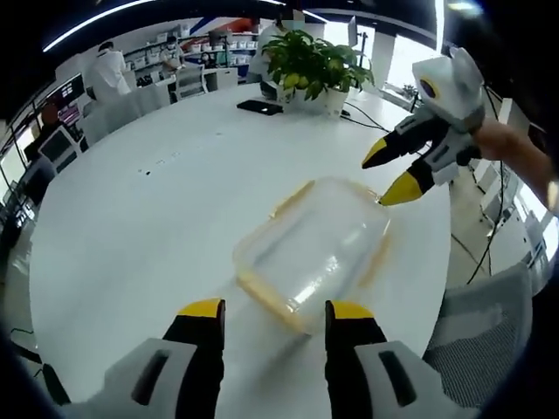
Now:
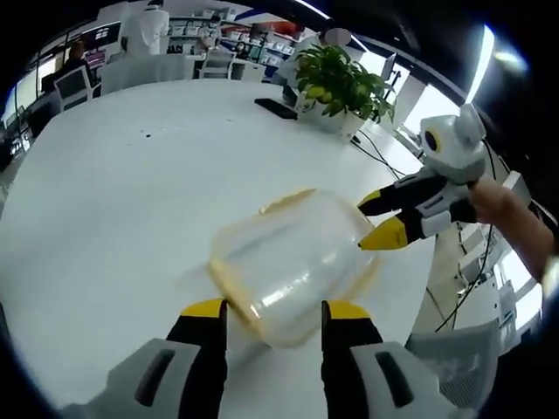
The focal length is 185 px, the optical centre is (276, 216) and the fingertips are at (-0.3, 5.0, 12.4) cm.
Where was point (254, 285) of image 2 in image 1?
[283, 284]
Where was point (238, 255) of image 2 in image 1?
[261, 262]
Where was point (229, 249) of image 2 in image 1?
[250, 259]
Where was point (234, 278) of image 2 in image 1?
[263, 284]
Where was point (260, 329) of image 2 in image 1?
[297, 322]
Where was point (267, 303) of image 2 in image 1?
[298, 296]
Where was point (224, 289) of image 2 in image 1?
[256, 297]
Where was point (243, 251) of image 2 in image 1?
[264, 257]
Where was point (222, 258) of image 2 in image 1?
[247, 269]
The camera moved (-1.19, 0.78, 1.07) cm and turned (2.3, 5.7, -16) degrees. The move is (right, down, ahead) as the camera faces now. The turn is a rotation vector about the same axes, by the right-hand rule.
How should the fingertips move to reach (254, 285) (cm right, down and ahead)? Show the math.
Same point in image 1: (283, 284)
Lens distortion: small
Without the rotation = (283, 284) rotated by (-2.3, -5.7, 16) degrees = (244, 290)
Parallax in x = 244 - 254 = -10 px
Pixels from centre = 244 - 276 = -32 px
Depth = (focal length * move right - pixels from centre * move ahead) / parallax = (185 * (-1.19) - (-32) * 1.07) / (-10) = (-220.15 - (-34.24)) / (-10) = -185.91 / (-10) = 18.6 cm
Right of the camera ≈ -2.3 cm
Down from the camera ≈ 7.3 cm
From the fingertips = (right, down, depth) - fingertips = (-2.3, 7.3, 18.6) - (-0.3, 5.0, 12.4) = (-2.0, 2.3, 6.2) cm
Would the fingertips close on that exact spot? no
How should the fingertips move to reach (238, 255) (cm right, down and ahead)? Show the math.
Same point in image 1: (261, 262)
Lens distortion: small
Without the rotation = (261, 262) rotated by (-2.3, -5.7, 16) degrees = (229, 262)
Parallax in x = 229 - 238 = -9 px, too small to triangulate
Depth by eye ≈ 19.5 cm
Right of the camera ≈ -4.1 cm
Down from the camera ≈ 4.3 cm
From the fingertips = (right, down, depth) - fingertips = (-4.1, 4.3, 19.5) - (-0.3, 5.0, 12.4) = (-3.8, -0.7, 7.1) cm
Would the fingertips close on that exact spot? no
